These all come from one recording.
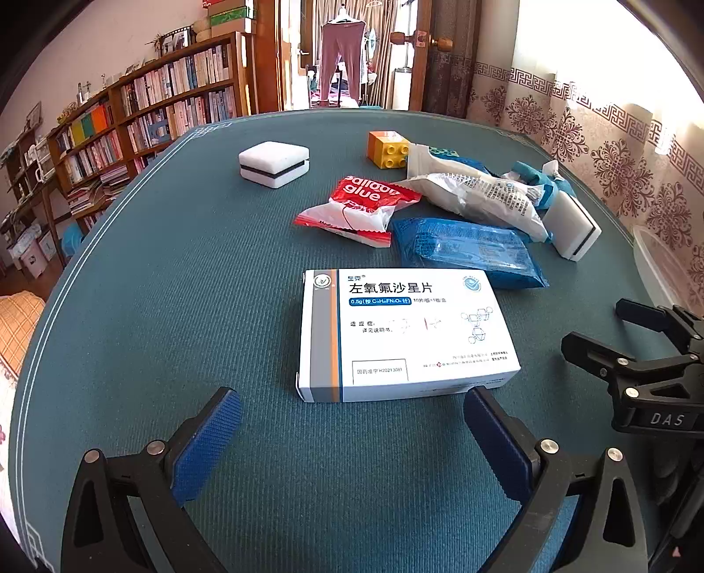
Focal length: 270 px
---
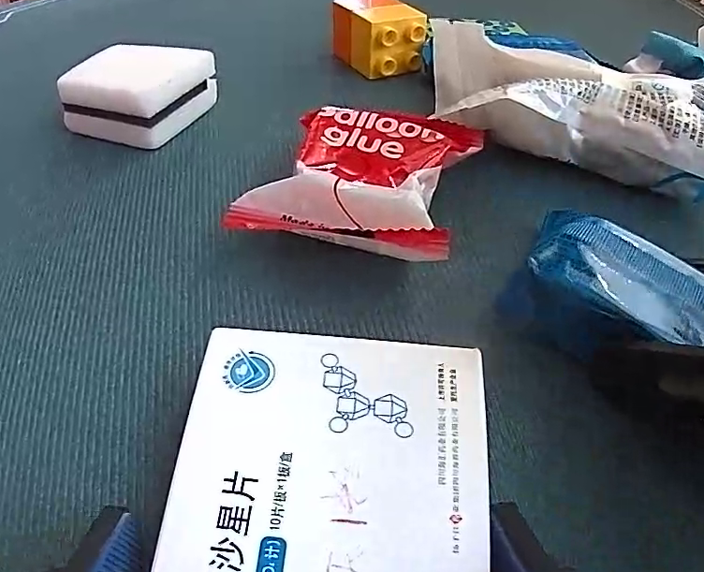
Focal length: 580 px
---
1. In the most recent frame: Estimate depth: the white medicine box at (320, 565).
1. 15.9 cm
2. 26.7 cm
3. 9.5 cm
3
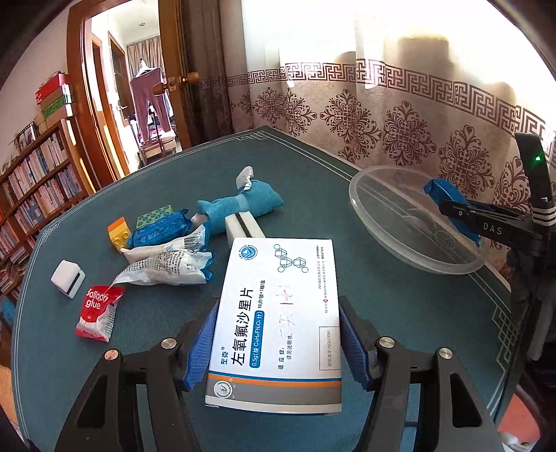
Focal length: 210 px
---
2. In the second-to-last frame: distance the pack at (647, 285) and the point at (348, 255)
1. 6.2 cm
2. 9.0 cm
2
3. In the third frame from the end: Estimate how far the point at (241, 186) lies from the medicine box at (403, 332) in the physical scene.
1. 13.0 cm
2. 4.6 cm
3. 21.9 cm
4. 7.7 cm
3
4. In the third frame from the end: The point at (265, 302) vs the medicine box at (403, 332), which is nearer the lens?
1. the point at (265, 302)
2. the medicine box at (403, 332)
2
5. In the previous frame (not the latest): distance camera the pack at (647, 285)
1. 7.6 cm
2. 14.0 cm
2
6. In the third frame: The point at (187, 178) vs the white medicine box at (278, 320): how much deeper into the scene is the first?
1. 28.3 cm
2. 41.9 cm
1
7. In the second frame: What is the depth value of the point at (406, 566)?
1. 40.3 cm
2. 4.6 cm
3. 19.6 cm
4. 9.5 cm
4
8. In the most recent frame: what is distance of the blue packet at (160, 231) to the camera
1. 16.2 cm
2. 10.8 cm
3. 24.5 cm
3
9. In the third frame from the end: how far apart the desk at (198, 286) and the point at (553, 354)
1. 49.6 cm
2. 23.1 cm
2
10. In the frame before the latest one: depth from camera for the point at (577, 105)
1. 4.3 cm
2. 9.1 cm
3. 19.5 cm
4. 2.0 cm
3
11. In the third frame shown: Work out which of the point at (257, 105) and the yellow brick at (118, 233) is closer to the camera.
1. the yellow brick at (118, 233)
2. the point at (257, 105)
1
